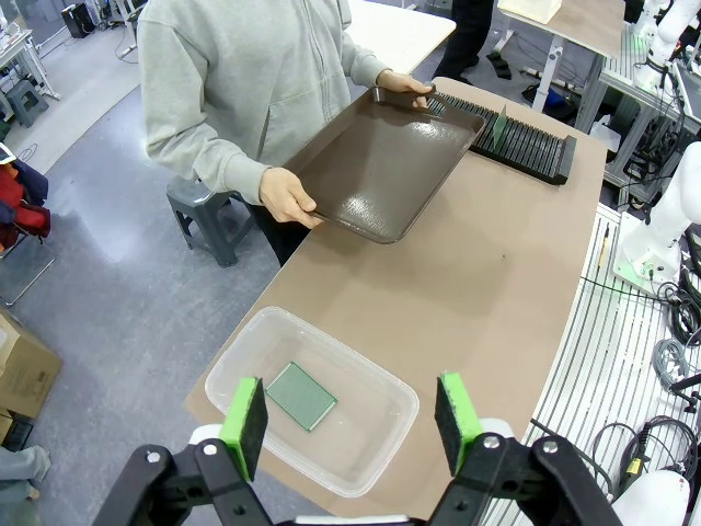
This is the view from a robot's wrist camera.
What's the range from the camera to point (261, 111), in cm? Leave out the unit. 72.7
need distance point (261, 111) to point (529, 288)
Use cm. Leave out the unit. 66.7
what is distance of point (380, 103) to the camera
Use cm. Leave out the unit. 85.5
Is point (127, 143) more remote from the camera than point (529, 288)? Yes
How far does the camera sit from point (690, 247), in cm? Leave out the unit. 82.3
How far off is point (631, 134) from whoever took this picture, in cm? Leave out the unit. 161.9
